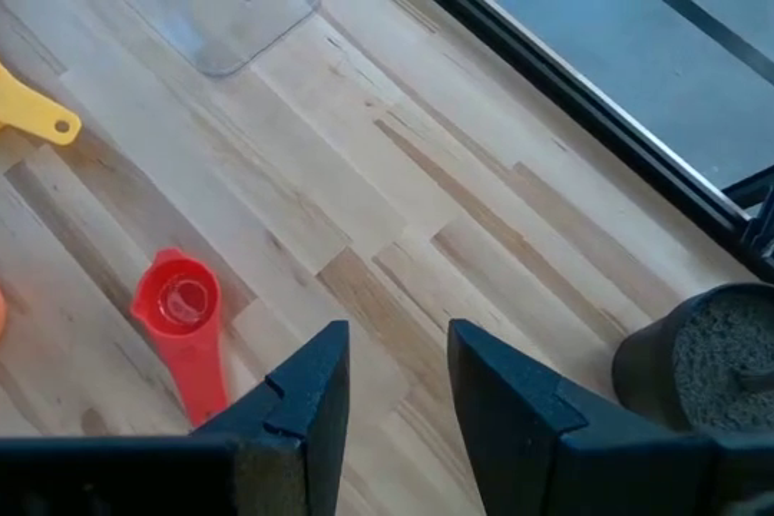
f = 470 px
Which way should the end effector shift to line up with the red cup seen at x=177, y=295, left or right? left
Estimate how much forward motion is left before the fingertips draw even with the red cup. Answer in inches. roughly 9.3 in
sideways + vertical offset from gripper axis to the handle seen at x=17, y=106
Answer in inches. 11.3 in left and 1.7 in up
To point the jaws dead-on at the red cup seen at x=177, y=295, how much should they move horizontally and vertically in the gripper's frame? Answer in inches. 6.2 in left and 3.9 in down
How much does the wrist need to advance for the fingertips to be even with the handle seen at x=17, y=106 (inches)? roughly 11.5 in
